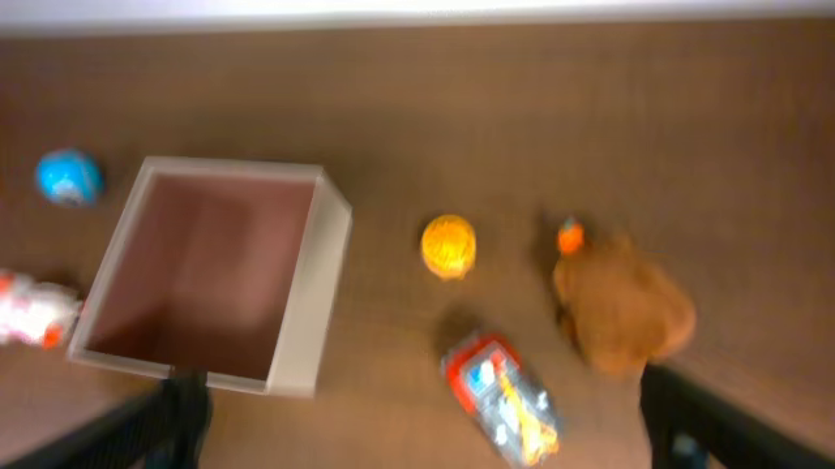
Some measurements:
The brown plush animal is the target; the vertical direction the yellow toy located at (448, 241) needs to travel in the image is down.
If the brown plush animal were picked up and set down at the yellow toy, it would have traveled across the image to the left.
